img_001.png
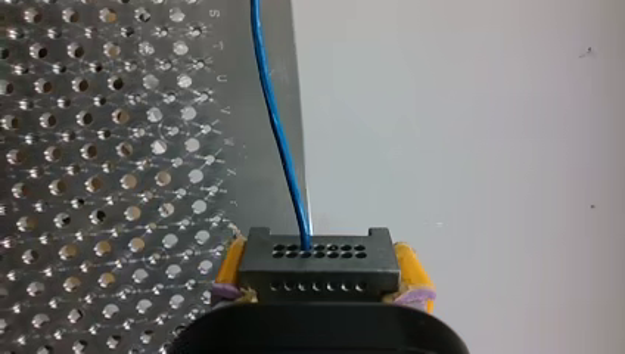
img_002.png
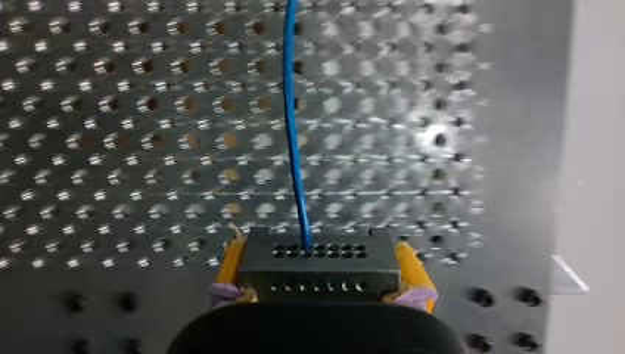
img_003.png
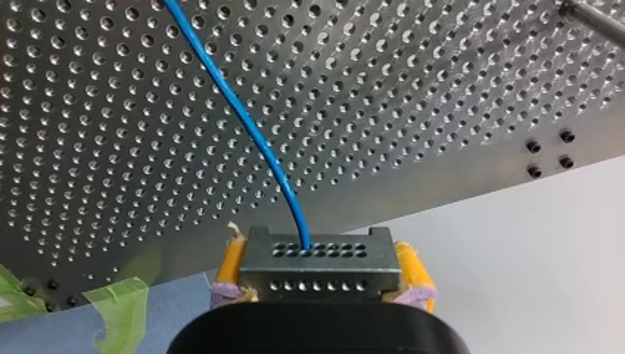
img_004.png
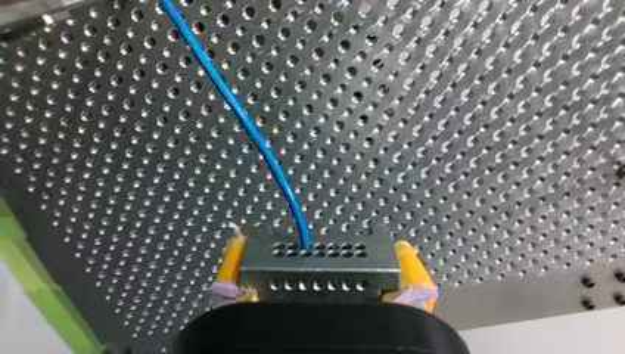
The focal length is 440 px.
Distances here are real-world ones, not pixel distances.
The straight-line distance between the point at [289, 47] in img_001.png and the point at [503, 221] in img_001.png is 20.4 cm.
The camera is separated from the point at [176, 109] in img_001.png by 27.9 cm.
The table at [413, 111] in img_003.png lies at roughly 37.1 cm from the camera.
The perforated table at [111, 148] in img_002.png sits 24.4 cm from the camera.
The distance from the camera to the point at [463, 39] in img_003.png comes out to 33.5 cm.
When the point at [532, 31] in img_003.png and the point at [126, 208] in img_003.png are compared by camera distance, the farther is the point at [126, 208] in img_003.png.
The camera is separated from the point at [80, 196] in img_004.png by 41.6 cm.
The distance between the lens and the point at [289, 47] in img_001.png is 29.3 cm.
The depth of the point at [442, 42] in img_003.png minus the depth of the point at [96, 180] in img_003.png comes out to -6.0 cm.
